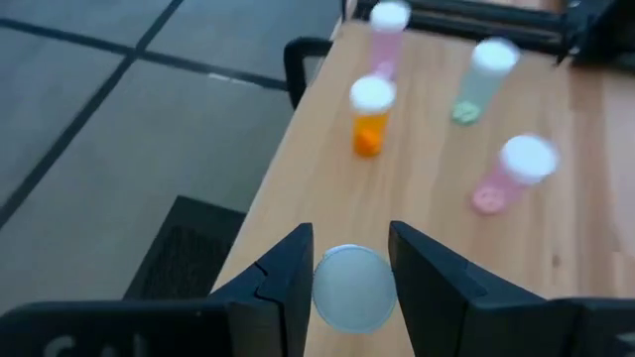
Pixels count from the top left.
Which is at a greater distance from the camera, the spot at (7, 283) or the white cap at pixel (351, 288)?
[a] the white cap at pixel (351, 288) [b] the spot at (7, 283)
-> b
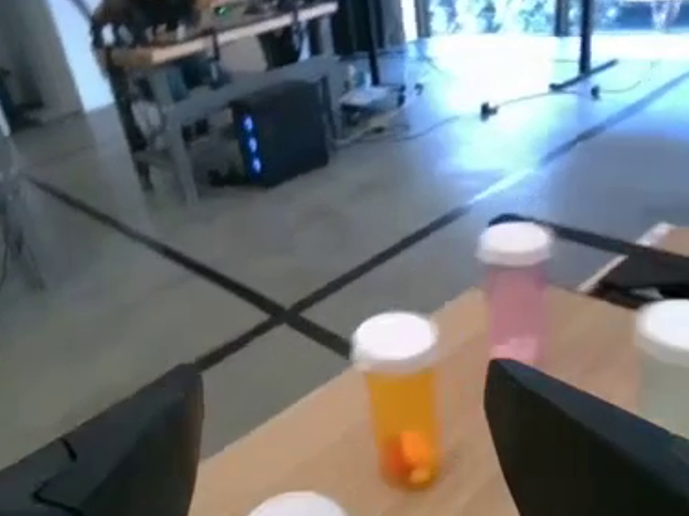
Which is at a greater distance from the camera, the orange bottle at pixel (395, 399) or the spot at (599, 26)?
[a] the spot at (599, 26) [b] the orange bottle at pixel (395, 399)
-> a
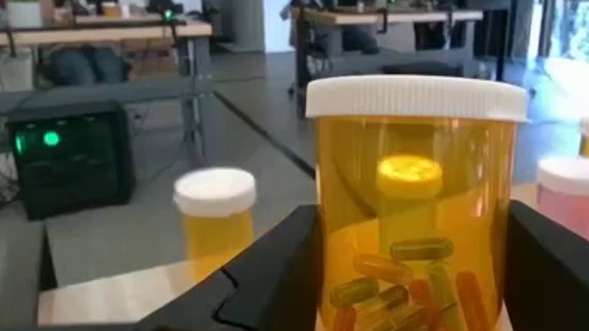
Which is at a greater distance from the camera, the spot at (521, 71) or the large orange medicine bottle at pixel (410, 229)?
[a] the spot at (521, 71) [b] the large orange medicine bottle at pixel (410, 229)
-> a
